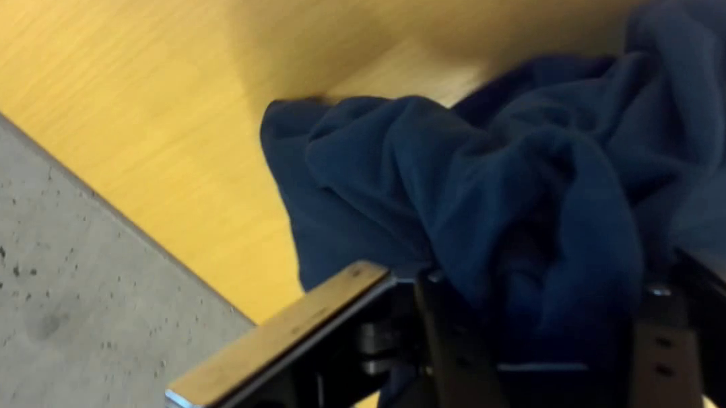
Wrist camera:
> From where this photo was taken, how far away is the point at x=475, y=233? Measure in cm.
~11.9 cm
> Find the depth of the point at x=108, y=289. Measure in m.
~0.404 m
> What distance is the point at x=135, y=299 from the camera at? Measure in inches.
~16.5 in
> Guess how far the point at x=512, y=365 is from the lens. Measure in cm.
~9.9 cm
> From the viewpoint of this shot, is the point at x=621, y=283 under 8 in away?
Yes
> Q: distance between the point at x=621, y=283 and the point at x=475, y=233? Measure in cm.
~3.3 cm
